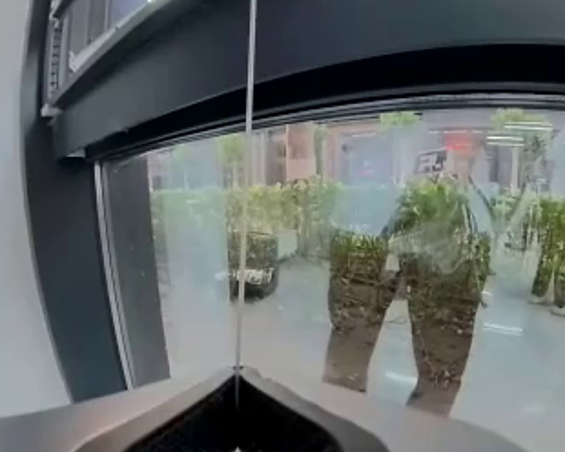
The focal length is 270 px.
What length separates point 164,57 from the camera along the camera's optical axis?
0.183 metres

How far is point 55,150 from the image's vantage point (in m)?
0.331

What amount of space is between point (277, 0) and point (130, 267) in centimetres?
45.6

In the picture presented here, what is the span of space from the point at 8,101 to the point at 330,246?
52.6 centimetres

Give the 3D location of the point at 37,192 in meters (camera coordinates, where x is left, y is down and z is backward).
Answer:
(0.379, -0.056, -0.328)

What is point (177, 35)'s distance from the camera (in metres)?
0.172

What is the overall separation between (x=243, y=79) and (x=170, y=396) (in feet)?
0.538

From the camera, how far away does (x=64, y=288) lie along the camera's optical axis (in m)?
0.378

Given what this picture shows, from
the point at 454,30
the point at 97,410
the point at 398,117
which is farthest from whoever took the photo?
the point at 398,117

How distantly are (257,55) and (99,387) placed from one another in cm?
62.8

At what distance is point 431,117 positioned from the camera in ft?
0.664

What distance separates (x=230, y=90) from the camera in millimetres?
159

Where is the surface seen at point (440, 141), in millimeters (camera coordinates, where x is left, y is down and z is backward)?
(-127, -67, -206)

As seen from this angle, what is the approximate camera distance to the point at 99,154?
0.367m

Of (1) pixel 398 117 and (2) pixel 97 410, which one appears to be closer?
(2) pixel 97 410

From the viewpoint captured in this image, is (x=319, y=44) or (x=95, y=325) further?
(x=95, y=325)

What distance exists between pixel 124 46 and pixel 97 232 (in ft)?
1.128

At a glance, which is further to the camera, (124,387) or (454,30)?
(124,387)

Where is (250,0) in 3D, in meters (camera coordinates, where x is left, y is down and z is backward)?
(0.015, -0.133, -0.136)

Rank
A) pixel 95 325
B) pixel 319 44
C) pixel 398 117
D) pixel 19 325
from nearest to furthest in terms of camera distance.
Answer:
pixel 319 44 < pixel 398 117 < pixel 19 325 < pixel 95 325

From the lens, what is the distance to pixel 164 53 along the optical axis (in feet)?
0.597

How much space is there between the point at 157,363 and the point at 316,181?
0.444 m

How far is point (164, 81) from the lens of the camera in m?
0.187
